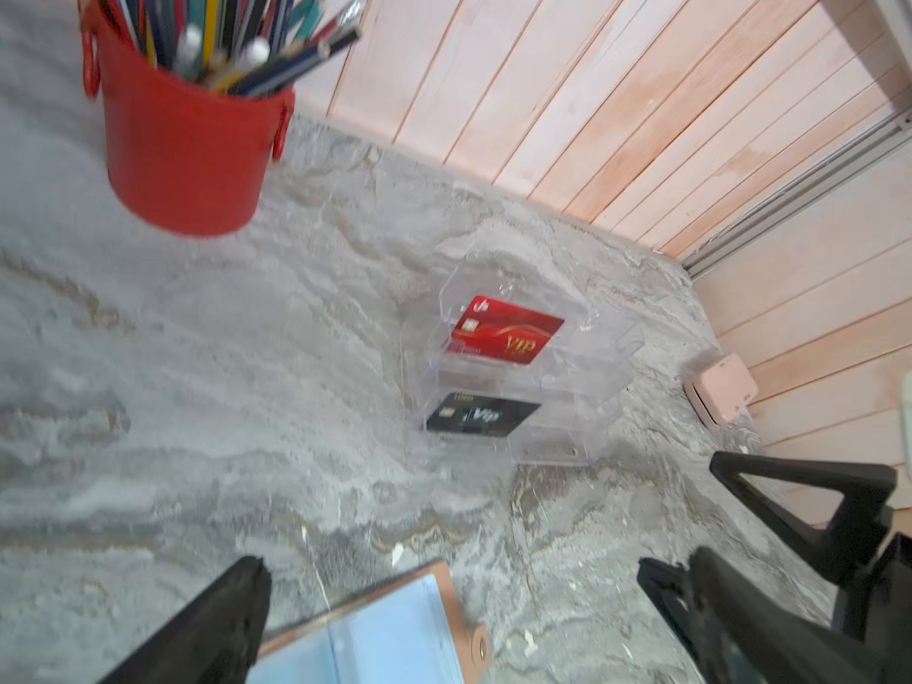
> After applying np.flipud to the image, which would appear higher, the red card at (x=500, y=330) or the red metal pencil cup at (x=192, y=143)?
the red card
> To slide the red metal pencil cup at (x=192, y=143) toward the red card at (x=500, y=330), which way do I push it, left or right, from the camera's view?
right
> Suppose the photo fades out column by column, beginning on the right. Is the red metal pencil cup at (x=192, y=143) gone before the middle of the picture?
no
